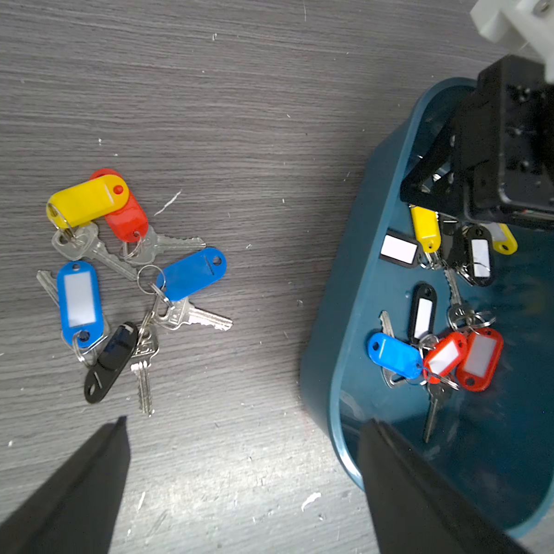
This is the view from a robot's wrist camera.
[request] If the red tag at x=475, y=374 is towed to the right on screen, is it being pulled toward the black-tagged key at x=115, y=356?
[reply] no
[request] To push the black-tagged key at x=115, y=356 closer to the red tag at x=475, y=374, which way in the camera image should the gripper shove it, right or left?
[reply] right
